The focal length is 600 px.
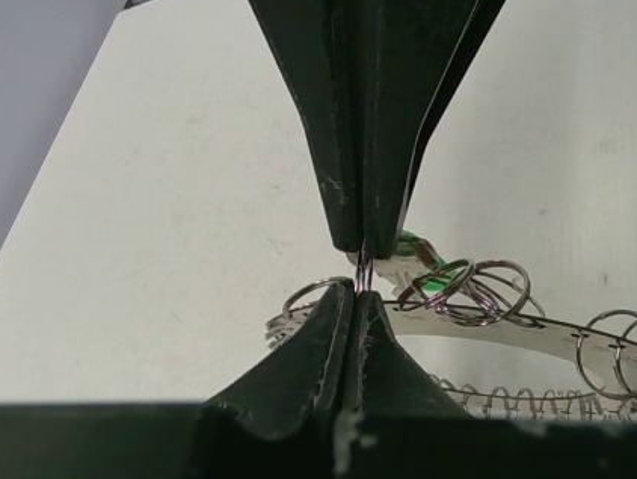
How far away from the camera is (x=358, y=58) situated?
0.340ft

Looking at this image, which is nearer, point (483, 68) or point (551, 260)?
point (551, 260)

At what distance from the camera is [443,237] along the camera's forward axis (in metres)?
0.378

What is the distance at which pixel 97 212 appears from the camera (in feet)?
2.054

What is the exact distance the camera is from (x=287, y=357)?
0.099 m

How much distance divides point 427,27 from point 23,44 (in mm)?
787

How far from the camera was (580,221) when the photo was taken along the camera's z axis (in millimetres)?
331

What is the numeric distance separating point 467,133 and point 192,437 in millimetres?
398

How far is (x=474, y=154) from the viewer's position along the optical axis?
395 millimetres

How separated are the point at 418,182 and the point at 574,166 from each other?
10.6 centimetres

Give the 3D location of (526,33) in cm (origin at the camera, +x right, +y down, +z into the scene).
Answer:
(15.2, -15.1, 42.0)

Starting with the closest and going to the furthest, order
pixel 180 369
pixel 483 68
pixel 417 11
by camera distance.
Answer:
pixel 417 11 < pixel 483 68 < pixel 180 369

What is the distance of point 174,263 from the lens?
1.697ft

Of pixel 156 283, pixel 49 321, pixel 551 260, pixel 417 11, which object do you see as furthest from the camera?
pixel 49 321

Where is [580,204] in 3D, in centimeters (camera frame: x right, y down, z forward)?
(15.4, -2.0, 33.6)

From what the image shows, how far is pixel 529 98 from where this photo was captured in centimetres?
39.1

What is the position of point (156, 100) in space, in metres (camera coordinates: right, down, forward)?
(-0.177, -0.153, 0.669)

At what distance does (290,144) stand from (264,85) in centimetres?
9.5

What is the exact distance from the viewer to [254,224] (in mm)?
486

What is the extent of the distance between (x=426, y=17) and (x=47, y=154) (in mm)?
770

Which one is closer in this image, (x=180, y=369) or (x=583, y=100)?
(x=583, y=100)

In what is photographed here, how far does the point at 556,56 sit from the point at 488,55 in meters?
0.053
